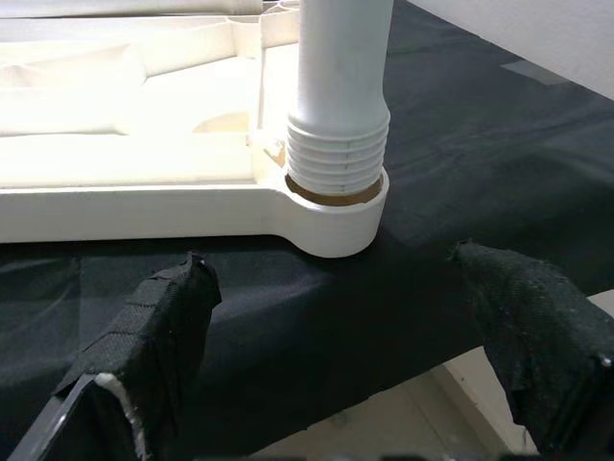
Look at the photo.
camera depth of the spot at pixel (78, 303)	181 millimetres
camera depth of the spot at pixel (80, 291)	185 millimetres
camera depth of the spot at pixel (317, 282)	195 millimetres
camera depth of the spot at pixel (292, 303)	189 millimetres
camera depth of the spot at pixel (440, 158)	268 millimetres
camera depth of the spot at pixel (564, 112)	333 millimetres
